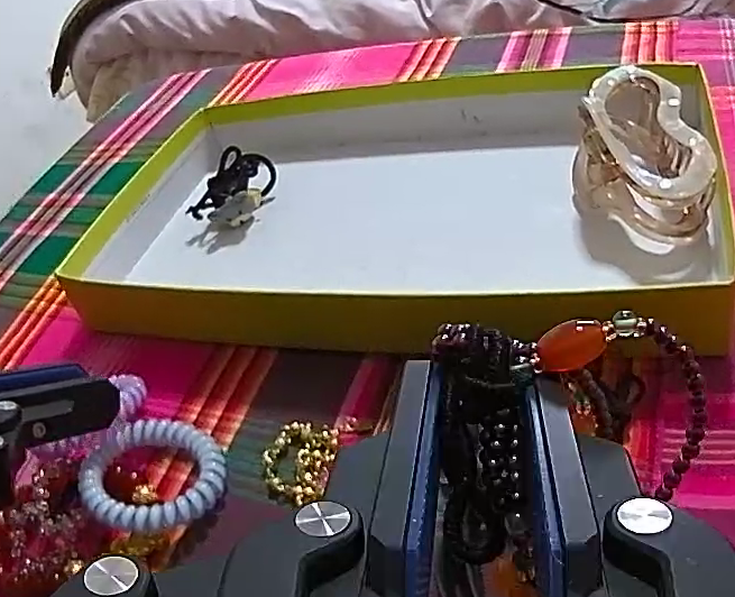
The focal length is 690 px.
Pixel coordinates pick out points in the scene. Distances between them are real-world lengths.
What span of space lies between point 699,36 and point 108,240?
360 mm

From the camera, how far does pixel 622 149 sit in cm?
24.6

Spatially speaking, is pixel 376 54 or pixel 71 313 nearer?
pixel 71 313

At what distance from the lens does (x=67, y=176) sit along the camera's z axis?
45.9 cm

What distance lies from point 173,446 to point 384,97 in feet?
0.674

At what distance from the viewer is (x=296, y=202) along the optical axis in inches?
13.51

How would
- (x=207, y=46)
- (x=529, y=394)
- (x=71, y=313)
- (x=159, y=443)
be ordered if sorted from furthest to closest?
(x=207, y=46), (x=71, y=313), (x=159, y=443), (x=529, y=394)

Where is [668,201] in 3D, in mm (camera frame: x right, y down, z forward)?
(105, -33, 224)

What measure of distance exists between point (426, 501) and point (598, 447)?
2.8 centimetres

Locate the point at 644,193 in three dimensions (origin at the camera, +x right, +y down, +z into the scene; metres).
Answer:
(0.098, -0.036, 0.229)

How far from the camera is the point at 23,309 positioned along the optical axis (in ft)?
1.142

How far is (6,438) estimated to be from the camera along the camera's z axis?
16.3 centimetres

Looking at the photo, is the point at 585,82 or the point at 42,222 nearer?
the point at 585,82

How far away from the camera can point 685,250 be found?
0.793 feet

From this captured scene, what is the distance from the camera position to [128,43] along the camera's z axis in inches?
33.35

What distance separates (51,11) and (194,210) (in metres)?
1.509

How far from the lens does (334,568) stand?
0.266 feet

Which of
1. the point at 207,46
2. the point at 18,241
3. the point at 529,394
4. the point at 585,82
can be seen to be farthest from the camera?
the point at 207,46

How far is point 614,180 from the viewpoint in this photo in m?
0.249

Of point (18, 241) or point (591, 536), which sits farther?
point (18, 241)

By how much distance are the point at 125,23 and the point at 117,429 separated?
76.3 cm

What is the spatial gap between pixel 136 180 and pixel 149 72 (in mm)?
602

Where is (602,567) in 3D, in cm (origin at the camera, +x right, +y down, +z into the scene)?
(2.7, 3.3, 7.6)
